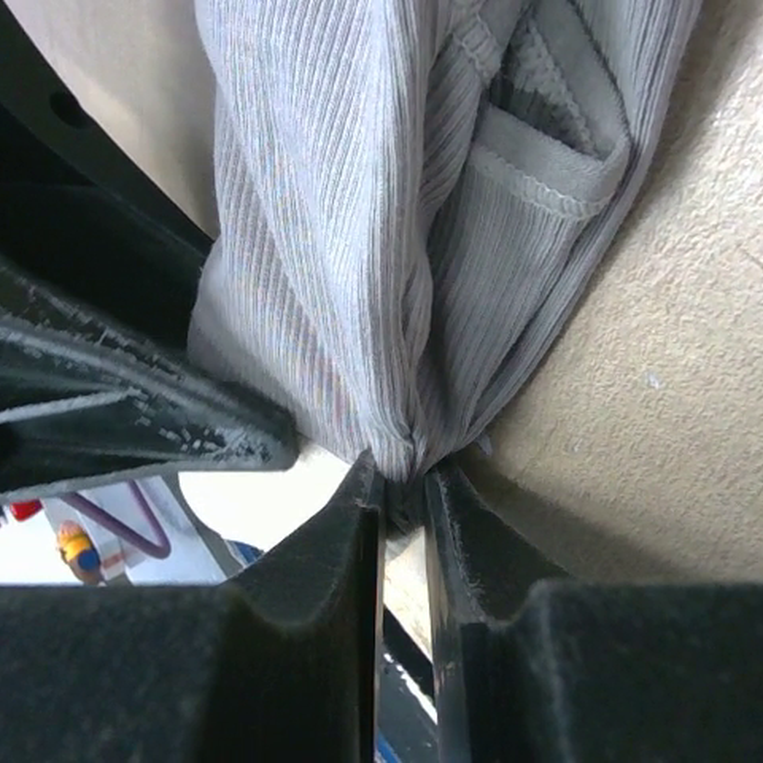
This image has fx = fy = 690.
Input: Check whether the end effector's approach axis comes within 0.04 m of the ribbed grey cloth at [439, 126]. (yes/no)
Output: no
